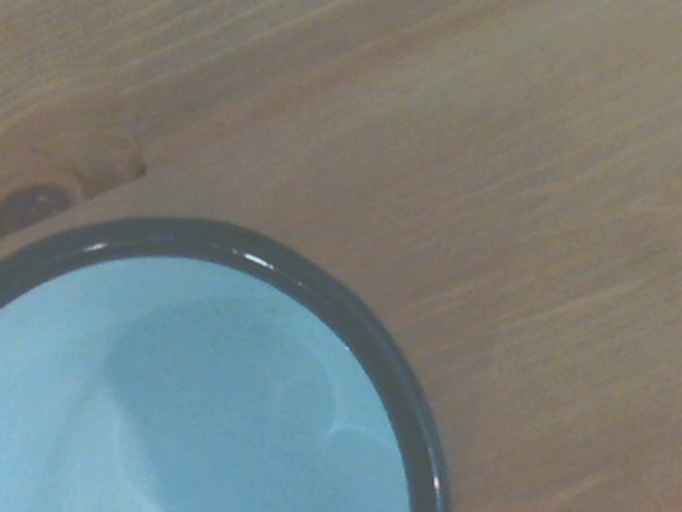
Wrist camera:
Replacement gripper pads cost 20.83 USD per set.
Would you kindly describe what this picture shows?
It shows part of a round, glossy container with a light-blue inside and a dark rim on a wooden surface.

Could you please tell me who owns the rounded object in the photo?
Sorry, the photo can't tell.

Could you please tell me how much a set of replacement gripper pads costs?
A set costs 20.83 USD.

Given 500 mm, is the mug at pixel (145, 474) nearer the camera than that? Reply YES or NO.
YES

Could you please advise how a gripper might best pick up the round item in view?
Grip its rim gently.

